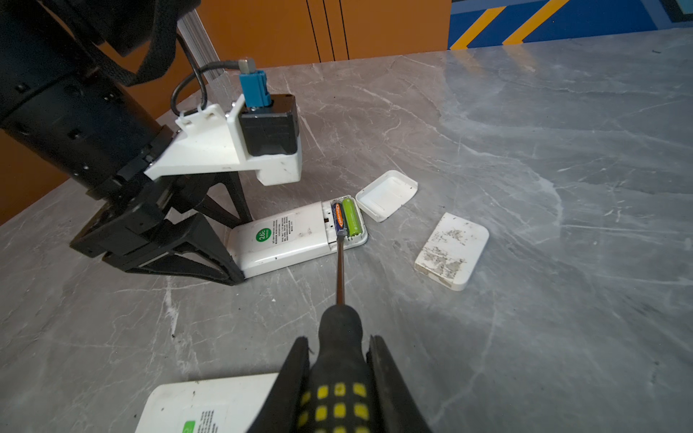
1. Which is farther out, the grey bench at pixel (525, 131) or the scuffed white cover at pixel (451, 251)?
grey bench
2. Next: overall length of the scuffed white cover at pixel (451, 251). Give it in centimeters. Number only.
5.6
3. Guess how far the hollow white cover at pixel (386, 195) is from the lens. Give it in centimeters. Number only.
24.4
